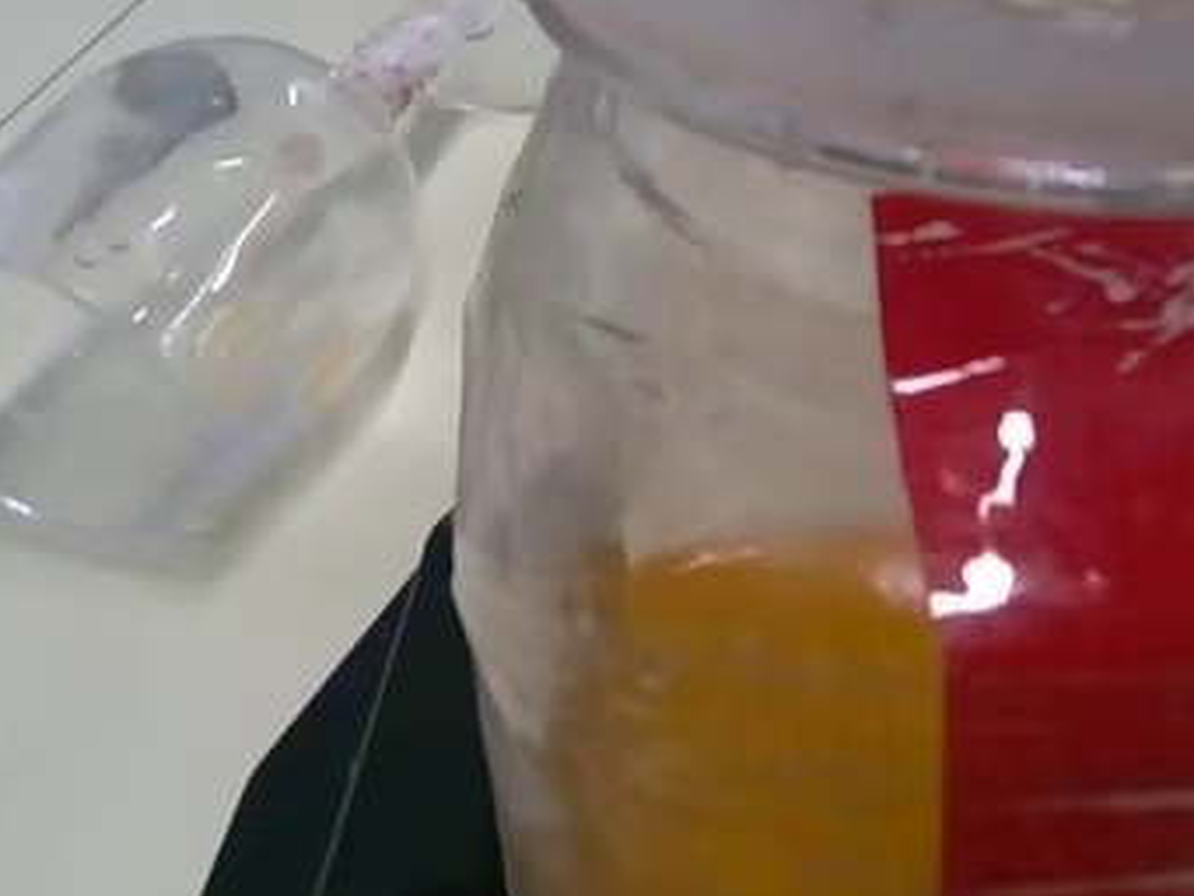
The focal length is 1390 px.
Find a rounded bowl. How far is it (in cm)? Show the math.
Pixel: (169, 302)
Endpoints: (82, 83), (376, 393)
Size in the image = √((376 - 82)² + (393 - 83)²) = 427 px
Real size ≈ 7.9 cm
Distance from the camera = focal length × real size / size in the image = 1390 × 7.9 / 427 = 25.7 cm
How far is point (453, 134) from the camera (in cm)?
34.1
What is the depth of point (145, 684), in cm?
22.2
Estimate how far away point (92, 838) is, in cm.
19.9
